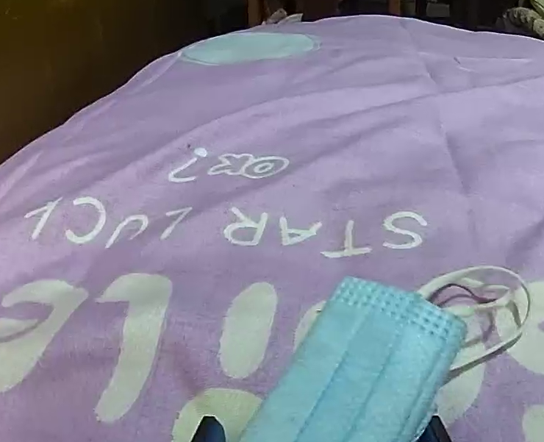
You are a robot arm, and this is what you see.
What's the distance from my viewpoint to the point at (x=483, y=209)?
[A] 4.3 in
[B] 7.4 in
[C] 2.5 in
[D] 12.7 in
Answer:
[B] 7.4 in
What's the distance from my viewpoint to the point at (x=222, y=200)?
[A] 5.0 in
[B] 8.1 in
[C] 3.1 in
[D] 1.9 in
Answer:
[B] 8.1 in
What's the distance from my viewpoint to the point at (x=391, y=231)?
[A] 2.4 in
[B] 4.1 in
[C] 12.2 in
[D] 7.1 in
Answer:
[D] 7.1 in
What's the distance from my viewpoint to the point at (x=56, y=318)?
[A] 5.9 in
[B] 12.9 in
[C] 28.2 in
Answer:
[A] 5.9 in
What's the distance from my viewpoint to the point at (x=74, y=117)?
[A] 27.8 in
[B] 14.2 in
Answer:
[B] 14.2 in
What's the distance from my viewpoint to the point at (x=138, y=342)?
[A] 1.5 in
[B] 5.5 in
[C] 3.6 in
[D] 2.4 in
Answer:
[B] 5.5 in
